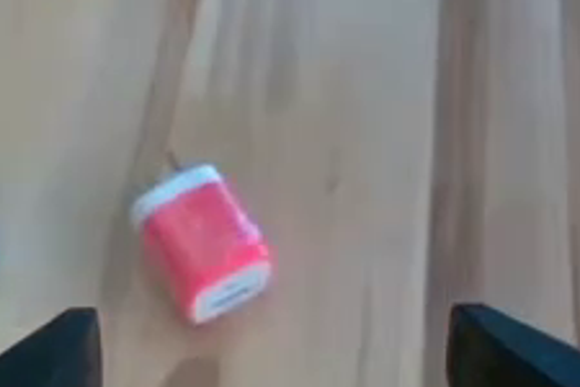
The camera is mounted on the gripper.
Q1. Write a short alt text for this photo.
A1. Blurry close-up of a small two-tone object on wooden boards between dark gripper tips.

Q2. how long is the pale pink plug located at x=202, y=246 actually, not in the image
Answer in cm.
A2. 4.3 cm

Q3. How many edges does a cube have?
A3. A cube has 12 edges.

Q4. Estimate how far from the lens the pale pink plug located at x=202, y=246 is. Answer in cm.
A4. 23.3 cm

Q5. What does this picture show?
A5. A blurry view from above shows a small pinkish-red and white block-shaped object, which looks like a USB charger plug, on a wooden surface, with two dark gripper tips at the bottom corners.

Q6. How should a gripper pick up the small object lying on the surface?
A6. Close the jaws gently on two opposite flat sides of its body, keeping clear of the ends.

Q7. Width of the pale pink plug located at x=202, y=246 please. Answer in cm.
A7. 2.8 cm

